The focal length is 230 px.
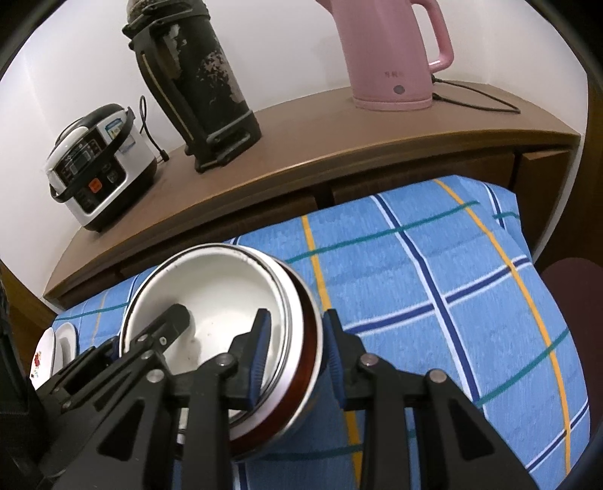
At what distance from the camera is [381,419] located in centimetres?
4.9

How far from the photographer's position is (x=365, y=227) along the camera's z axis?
204 mm

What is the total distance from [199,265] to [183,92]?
0.234 metres

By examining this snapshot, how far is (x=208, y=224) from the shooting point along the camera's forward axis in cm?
26.6

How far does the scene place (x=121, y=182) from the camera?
29.5 cm

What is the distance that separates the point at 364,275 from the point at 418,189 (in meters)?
0.127

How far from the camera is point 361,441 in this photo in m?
0.101

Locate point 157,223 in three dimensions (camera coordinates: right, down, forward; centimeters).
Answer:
(-17.0, -4.2, 24.9)

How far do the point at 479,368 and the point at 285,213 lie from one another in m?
0.242

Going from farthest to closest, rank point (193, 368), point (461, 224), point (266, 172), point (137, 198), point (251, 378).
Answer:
point (137, 198), point (266, 172), point (461, 224), point (193, 368), point (251, 378)

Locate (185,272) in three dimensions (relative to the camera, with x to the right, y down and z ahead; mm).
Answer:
(-71, 9, 140)

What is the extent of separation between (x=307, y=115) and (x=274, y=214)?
21.9cm

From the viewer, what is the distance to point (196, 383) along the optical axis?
6.2 centimetres

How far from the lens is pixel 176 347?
5.43 inches

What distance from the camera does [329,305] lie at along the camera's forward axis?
16.5cm

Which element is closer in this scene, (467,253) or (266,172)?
(467,253)

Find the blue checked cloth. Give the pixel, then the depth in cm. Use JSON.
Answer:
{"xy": [433, 271], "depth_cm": 15.5}

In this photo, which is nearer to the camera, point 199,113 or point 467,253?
point 467,253
